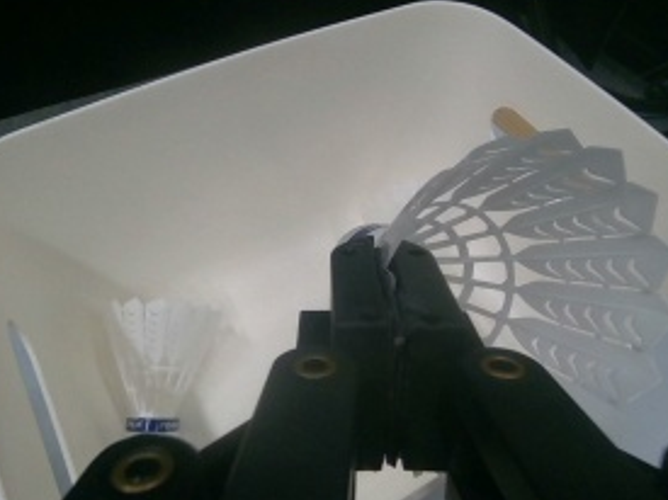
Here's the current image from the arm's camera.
**Could you check which is nearer to the camera, the surface at 299,212 or the surface at 151,224?**
The surface at 151,224.

**Could you check which is nearer to the camera, the surface at 149,146 or the surface at 161,236?**
The surface at 149,146.

**Could you check which is nearer to the camera, the surface at 49,212 or the surface at 399,32?**
The surface at 49,212.

**Roughly how far is the surface at 299,212 from the surface at 156,326 in the actual scene? Roughly is fine. Spell it out.**
Twelve centimetres.

**Give me the range from the camera to the surface at 156,326. Roughly is fine. Spell it out.**
Twenty-five centimetres.

**Checking: how far is the surface at 49,212 from the surface at 399,32? Roughly is fine. Spell it out.**
Nineteen centimetres.

**Between the surface at 149,146 and the surface at 151,224, what's the distance? Roughly is fine. Spell it out.**
Five centimetres.

